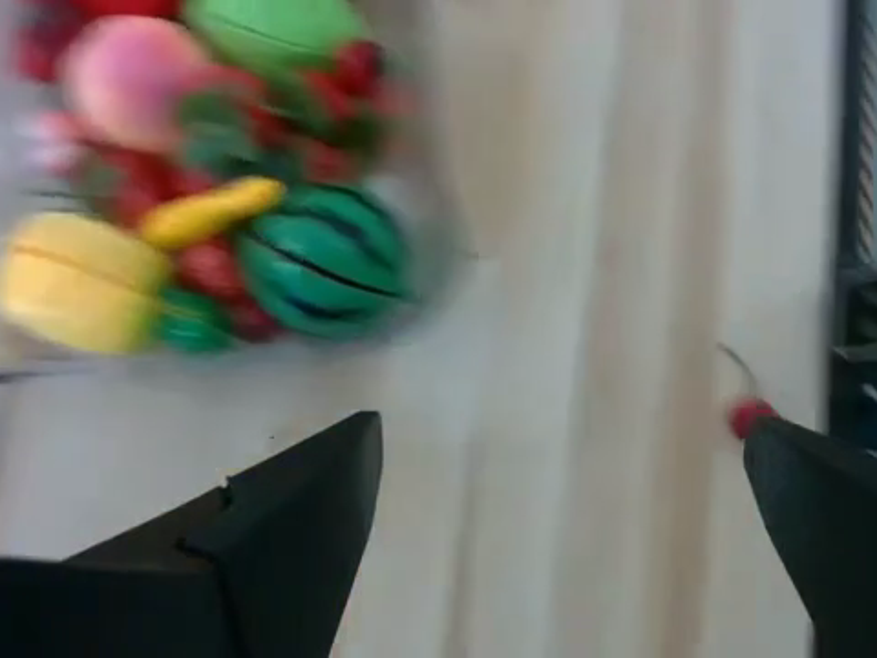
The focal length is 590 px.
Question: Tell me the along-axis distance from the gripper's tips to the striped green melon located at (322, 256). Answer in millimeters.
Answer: That'd be 111 mm.

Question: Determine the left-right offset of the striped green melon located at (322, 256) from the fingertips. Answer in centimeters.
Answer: Best guess: 7.9 cm to the left.

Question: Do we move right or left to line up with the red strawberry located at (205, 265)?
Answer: The answer is left.

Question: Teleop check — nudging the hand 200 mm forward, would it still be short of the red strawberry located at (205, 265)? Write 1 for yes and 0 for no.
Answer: 0

